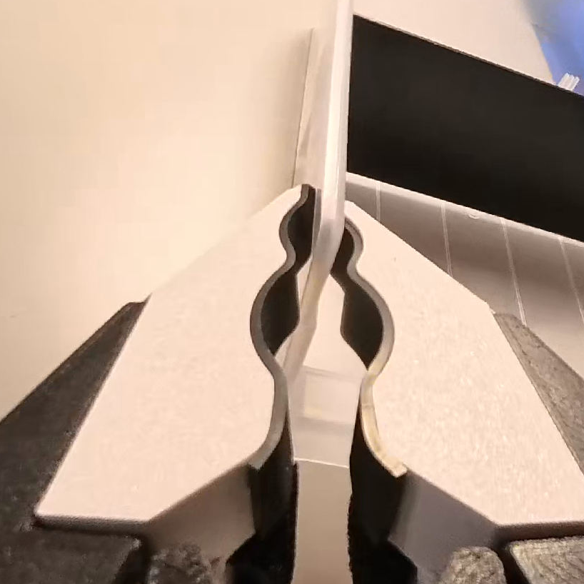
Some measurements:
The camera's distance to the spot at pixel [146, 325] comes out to 3.7 inches.
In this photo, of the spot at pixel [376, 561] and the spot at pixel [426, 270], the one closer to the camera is the spot at pixel [426, 270].
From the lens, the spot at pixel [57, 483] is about 2.8 inches away.
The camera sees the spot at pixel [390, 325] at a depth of 3.7 inches.
